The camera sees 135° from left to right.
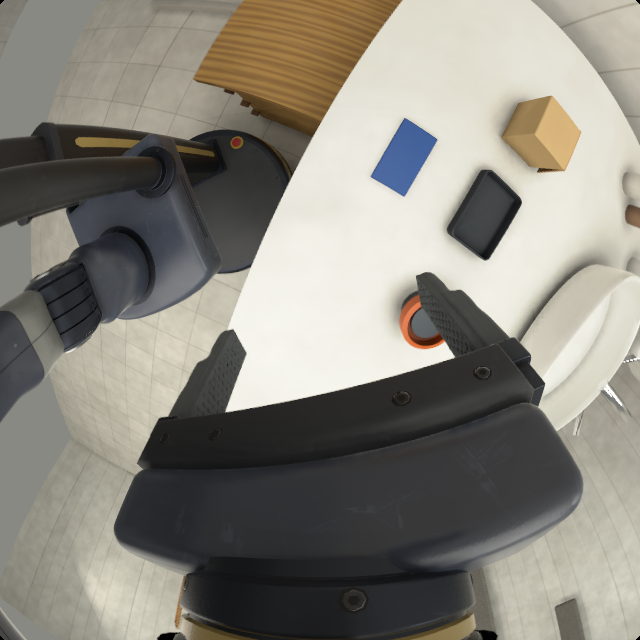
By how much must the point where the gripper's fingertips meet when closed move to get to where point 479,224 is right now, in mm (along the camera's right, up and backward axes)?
(260, 156, -219)

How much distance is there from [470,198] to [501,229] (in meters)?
0.088

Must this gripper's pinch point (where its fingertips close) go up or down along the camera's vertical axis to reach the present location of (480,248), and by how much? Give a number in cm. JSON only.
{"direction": "up", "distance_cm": 12.0}

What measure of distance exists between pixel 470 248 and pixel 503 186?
0.413 ft

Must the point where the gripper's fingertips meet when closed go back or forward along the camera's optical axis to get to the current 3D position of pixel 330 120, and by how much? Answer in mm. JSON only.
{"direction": "forward", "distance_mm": 156}

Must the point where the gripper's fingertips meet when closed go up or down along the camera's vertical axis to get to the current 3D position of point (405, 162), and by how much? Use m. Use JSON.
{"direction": "up", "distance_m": 0.228}

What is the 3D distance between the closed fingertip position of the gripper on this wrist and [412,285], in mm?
323

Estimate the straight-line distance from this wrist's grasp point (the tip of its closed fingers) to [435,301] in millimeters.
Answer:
64

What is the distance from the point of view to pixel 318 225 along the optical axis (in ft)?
1.281

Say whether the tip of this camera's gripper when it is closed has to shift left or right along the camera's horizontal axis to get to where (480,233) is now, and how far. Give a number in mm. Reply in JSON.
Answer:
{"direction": "right", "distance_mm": 265}

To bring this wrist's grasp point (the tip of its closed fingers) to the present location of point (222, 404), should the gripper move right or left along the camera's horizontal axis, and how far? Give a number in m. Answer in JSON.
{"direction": "left", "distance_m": 0.052}

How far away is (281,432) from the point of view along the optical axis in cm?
6.1

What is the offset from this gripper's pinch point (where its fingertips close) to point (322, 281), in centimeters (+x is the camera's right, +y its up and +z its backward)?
(0.1, 6.0, -27.9)

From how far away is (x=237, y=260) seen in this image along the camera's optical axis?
101.3cm

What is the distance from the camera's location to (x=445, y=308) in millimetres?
106

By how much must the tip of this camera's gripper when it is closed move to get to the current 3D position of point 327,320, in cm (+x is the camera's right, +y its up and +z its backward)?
(1.0, -0.3, -31.4)

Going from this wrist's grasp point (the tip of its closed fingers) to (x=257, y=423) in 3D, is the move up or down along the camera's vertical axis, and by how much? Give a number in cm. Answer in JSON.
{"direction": "down", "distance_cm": 2.9}

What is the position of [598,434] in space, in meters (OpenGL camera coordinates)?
(2.348, -0.965, -1.257)

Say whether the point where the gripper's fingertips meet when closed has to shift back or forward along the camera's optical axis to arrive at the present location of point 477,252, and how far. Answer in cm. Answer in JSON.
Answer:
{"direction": "forward", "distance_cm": 24.1}

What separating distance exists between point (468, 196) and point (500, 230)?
8.7cm
